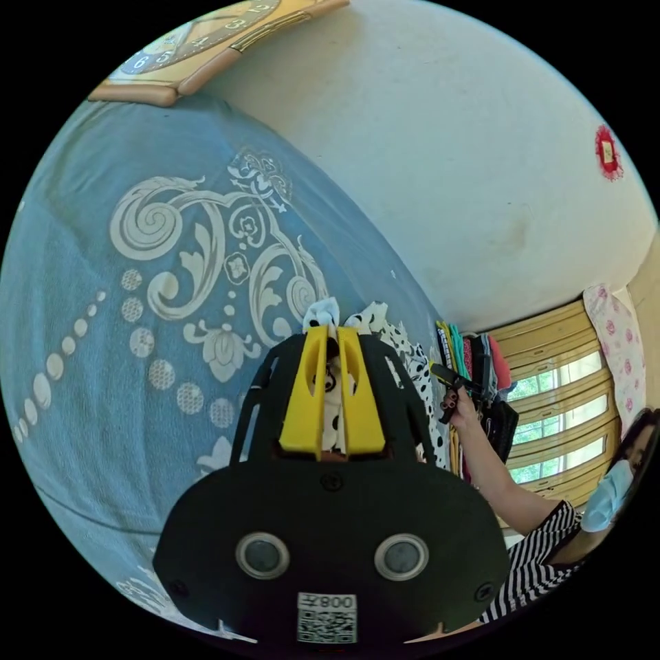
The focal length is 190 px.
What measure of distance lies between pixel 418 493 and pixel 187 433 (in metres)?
0.152

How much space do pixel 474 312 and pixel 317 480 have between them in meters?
1.675

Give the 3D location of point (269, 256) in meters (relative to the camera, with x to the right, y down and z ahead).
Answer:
(-0.077, -0.095, 0.213)

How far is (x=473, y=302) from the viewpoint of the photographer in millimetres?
1129

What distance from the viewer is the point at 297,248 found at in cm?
25.4

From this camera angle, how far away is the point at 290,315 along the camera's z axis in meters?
0.219

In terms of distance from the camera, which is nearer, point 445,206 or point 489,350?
point 445,206

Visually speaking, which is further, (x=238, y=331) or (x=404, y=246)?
(x=404, y=246)

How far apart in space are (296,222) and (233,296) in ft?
0.568

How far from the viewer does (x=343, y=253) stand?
1.150 ft

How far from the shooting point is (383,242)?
0.581m

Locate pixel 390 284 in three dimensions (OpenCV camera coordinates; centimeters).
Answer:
(16.2, -14.5, 52.1)

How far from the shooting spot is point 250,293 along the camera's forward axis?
7.22 inches

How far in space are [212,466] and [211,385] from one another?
6.7 cm

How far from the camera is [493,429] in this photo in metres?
0.975

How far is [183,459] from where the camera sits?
98 mm

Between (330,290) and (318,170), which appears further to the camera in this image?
(318,170)

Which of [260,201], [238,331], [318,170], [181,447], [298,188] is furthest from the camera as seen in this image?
[318,170]

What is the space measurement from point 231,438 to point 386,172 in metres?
0.636

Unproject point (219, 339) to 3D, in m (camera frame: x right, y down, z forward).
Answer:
(-0.098, 0.004, 0.149)

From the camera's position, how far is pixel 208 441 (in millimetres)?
118

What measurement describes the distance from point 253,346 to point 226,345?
0.027 m

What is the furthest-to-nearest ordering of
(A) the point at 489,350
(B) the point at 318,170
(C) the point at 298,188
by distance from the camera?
(A) the point at 489,350
(B) the point at 318,170
(C) the point at 298,188
